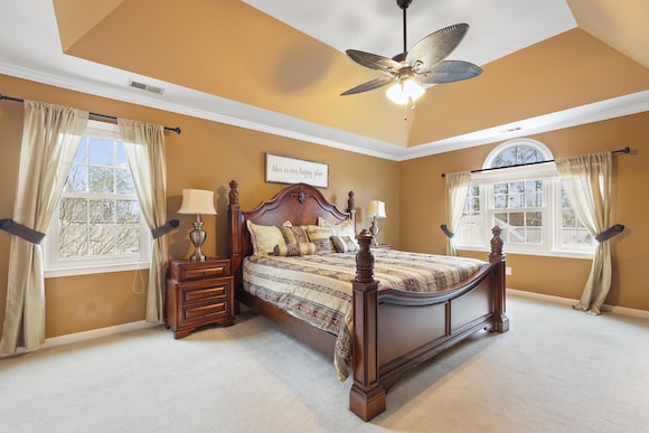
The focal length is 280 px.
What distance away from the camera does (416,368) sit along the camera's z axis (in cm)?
230

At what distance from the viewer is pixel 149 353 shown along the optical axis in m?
2.53

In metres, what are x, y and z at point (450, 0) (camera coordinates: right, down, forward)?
(1.15, -1.97, 2.65)

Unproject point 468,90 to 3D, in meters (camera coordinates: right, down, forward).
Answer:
(2.07, -1.82, 4.14)

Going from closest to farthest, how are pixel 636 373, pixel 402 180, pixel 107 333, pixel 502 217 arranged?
pixel 636 373 → pixel 107 333 → pixel 502 217 → pixel 402 180

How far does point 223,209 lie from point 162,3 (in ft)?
7.18

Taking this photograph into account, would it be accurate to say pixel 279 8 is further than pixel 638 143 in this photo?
No

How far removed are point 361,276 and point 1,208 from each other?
3.24m

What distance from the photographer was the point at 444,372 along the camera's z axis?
225 cm

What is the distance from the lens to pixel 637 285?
3.53m

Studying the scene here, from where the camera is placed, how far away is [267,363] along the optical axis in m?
2.36

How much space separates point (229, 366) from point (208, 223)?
1937mm

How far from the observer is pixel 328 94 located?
152 inches

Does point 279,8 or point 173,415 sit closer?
point 173,415

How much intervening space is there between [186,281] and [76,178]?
5.13 feet

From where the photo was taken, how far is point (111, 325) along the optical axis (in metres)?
2.94

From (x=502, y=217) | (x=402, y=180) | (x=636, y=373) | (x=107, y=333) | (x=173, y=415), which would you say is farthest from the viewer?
(x=402, y=180)

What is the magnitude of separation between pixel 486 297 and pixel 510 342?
1.53 feet

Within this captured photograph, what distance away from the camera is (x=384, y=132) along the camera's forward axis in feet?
15.9

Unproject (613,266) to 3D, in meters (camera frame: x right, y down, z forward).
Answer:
(3.76, 0.66, 3.68)

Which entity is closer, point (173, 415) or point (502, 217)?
point (173, 415)

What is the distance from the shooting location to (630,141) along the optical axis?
11.9 ft

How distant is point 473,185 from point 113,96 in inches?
213
